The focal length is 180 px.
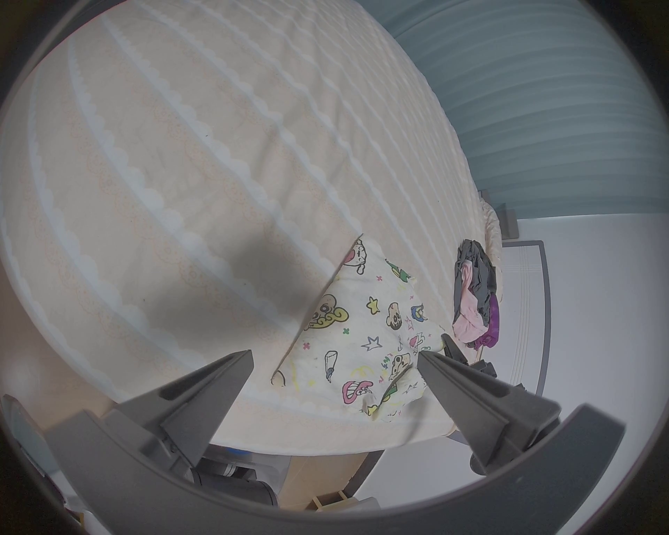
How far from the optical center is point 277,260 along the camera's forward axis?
172mm

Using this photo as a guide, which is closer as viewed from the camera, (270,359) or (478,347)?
(270,359)

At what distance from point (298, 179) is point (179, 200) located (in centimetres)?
12.1

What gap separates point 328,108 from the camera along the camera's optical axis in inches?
8.36

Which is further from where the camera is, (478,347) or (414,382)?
(478,347)

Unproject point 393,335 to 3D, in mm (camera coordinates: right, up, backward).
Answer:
(75, -85, -213)

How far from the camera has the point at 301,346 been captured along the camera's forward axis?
0.539 feet

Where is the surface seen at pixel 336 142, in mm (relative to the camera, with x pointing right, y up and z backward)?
(4, 175, -221)

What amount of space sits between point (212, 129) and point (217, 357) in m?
0.213

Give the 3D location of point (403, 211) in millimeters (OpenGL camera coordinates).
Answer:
(130, 105, -316)

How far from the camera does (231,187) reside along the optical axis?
14.3cm

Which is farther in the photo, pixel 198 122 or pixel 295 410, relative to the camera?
pixel 295 410

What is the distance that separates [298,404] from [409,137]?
0.562m

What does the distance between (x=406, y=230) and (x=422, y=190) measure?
0.469ft

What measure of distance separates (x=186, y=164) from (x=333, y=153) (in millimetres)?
174

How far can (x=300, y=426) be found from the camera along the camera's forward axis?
0.175 metres

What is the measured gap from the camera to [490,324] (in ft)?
1.730

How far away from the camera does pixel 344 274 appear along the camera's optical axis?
199 millimetres

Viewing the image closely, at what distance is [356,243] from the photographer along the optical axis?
0.237 meters

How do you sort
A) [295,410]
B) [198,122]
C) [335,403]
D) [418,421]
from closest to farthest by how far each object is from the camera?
[198,122] → [295,410] → [335,403] → [418,421]

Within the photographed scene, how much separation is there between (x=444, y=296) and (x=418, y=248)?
19.9 cm

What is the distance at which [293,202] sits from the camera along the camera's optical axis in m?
0.183

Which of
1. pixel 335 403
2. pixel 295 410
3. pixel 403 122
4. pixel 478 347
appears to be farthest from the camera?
pixel 478 347
